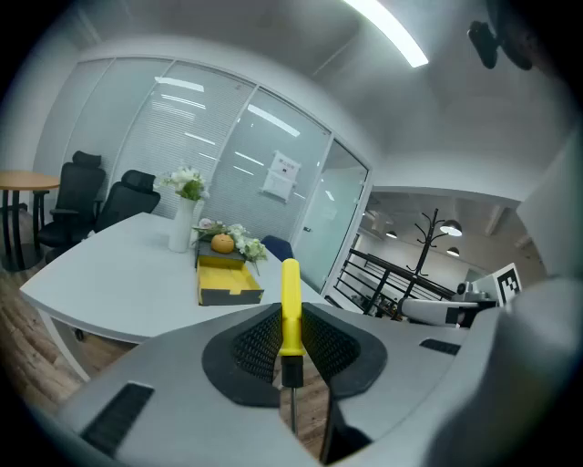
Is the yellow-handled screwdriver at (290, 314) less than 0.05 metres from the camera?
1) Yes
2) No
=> 2)
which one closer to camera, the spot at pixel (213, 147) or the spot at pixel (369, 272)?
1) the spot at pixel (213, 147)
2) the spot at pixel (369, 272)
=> 1)
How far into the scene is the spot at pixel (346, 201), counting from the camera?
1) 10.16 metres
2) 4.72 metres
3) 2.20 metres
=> 3)
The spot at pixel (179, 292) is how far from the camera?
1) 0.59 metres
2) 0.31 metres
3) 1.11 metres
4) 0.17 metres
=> 2)
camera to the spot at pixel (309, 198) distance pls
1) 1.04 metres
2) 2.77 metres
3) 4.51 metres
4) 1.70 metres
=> 4)
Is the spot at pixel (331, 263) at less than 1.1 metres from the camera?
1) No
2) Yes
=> 1)
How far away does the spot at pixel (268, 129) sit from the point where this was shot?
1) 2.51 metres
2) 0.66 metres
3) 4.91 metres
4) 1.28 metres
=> 4)
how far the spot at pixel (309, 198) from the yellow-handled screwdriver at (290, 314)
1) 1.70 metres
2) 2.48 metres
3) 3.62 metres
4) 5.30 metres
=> 1)
